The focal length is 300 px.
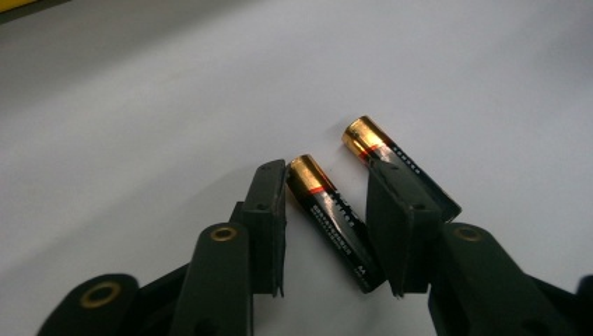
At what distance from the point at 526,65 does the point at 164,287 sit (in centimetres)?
18.5

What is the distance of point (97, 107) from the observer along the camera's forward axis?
0.12m

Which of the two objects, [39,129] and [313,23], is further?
[313,23]

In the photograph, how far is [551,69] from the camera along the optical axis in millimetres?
151

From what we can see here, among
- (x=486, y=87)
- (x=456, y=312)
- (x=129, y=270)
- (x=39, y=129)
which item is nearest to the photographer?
(x=456, y=312)

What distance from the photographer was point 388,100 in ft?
0.45

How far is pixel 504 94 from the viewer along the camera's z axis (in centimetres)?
14.1

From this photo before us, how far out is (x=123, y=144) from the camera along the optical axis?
0.12m

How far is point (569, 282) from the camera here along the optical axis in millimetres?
104

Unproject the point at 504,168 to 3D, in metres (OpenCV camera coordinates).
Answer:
(0.086, 0.001, 0.123)

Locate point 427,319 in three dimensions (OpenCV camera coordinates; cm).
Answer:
(4.3, 4.9, 9.7)

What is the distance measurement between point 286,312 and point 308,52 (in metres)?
0.11

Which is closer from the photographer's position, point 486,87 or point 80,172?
point 80,172

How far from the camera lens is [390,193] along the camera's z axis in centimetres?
7.7

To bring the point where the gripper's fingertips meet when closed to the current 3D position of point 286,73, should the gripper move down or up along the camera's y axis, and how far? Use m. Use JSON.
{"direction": "up", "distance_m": 0.050}

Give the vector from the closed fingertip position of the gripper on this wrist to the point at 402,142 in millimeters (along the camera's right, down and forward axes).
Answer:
(34, -17, 14)

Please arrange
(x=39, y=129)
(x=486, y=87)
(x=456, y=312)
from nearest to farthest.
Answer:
(x=456, y=312), (x=39, y=129), (x=486, y=87)

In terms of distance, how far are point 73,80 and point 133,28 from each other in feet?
0.12

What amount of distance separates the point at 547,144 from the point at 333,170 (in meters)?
0.10

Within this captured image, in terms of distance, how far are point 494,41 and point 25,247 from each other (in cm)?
22.2

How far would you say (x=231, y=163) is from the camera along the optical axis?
0.382 feet

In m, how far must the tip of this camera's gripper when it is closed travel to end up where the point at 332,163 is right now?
0.01

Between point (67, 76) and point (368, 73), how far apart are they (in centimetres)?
13.3

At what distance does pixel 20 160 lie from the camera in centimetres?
11.1

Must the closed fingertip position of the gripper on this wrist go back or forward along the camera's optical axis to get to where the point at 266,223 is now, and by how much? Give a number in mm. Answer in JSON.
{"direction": "back", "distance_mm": 44}

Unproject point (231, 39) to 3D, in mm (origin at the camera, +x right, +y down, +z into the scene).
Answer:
(-31, -61, 146)

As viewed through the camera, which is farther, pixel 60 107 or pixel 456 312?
pixel 60 107
